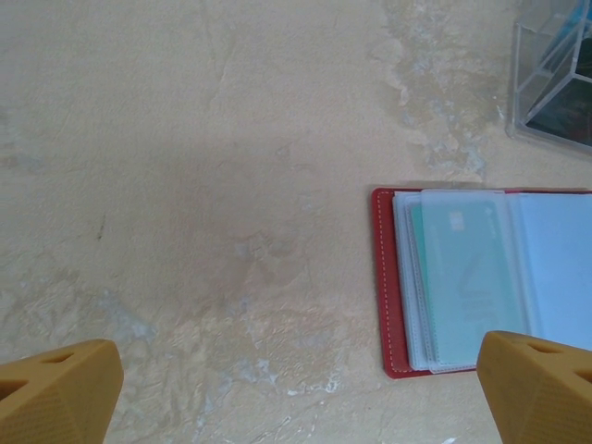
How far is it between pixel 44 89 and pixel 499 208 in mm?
268

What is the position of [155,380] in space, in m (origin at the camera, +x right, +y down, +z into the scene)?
(-0.067, 0.079, 0.175)

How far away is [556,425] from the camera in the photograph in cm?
6.7

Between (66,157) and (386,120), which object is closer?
(66,157)

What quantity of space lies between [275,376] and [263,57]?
0.609 ft

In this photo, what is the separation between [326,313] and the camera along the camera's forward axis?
195mm

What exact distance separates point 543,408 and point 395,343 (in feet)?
0.415

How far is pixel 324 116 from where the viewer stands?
221mm

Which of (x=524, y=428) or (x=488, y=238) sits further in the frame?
(x=488, y=238)

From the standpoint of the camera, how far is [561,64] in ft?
0.691

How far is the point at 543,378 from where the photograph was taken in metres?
0.070

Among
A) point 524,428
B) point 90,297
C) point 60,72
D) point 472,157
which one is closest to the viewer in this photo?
point 524,428

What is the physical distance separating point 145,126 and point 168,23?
6.9cm

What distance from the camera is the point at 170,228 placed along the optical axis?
0.192 m

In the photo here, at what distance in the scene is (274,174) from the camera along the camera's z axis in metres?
0.208

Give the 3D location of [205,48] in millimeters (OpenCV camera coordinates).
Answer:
(-53, -104, 218)

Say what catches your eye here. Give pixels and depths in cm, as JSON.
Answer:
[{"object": "stand", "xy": [550, 79], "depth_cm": 21.6}, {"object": "teal credit card", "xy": [458, 277], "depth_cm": 20.0}]

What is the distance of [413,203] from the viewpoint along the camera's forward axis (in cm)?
20.6
